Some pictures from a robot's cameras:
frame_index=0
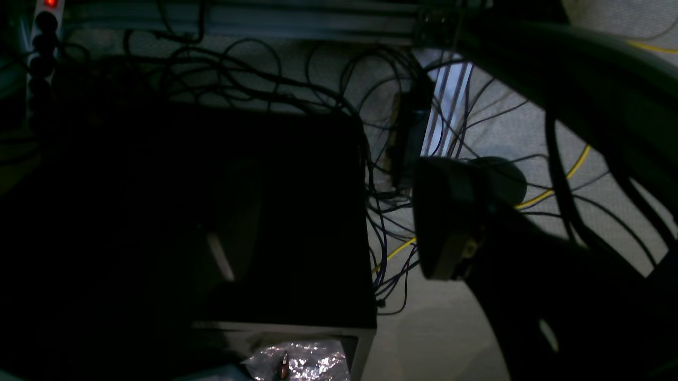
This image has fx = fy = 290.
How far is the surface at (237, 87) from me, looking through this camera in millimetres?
roughly 651 mm
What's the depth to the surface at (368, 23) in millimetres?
roughly 527 mm
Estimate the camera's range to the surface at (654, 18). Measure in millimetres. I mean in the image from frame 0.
roughly 615 mm
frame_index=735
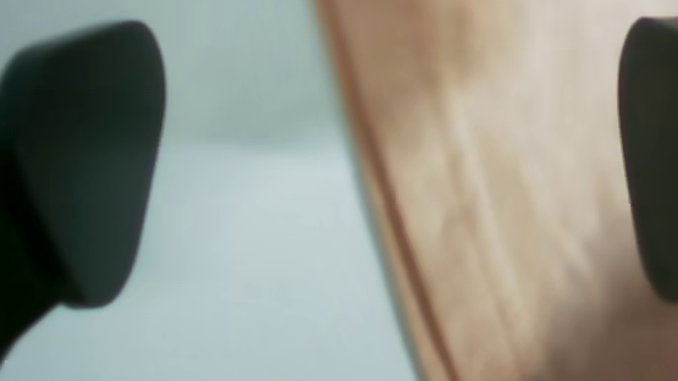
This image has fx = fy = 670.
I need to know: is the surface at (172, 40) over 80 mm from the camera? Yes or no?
yes
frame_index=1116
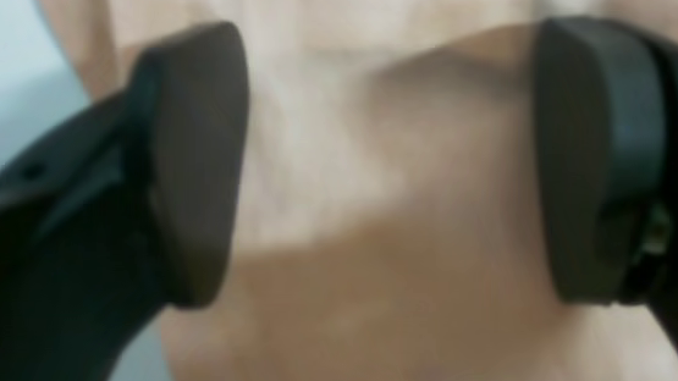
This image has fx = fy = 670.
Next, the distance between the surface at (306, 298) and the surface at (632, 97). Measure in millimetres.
roughly 87 mm
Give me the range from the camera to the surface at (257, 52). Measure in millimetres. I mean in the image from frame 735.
roughly 145 mm
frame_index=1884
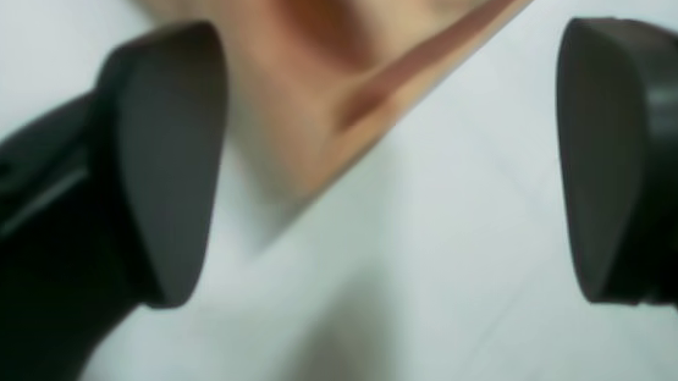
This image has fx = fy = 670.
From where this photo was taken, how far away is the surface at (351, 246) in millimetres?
roughly 185 mm
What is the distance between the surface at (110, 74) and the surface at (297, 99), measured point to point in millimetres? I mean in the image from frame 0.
roughly 423 mm
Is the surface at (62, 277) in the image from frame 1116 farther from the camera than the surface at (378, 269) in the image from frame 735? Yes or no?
no
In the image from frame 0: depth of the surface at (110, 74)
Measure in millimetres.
roughly 638 mm
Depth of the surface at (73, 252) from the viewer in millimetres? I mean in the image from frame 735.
roughly 83 mm
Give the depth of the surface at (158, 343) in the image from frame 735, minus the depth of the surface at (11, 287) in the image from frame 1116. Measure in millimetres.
89 mm
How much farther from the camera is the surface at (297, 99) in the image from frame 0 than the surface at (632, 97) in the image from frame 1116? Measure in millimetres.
582 mm
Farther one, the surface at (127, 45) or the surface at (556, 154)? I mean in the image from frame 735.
the surface at (556, 154)
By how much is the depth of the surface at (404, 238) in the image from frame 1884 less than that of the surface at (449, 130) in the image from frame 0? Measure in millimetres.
484 mm
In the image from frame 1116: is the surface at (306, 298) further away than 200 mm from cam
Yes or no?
no
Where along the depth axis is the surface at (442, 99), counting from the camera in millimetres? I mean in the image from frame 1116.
roughly 124 mm
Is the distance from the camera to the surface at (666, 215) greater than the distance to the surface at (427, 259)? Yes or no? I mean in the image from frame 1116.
no
